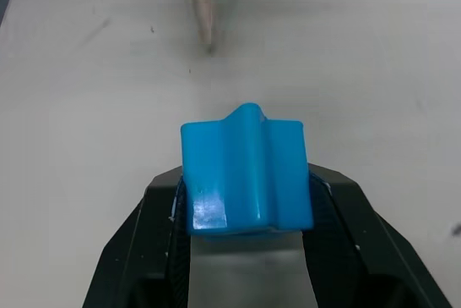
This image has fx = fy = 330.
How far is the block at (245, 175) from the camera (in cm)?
7.5
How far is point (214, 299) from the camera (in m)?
0.09
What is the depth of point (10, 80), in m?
0.13
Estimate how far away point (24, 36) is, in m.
0.14
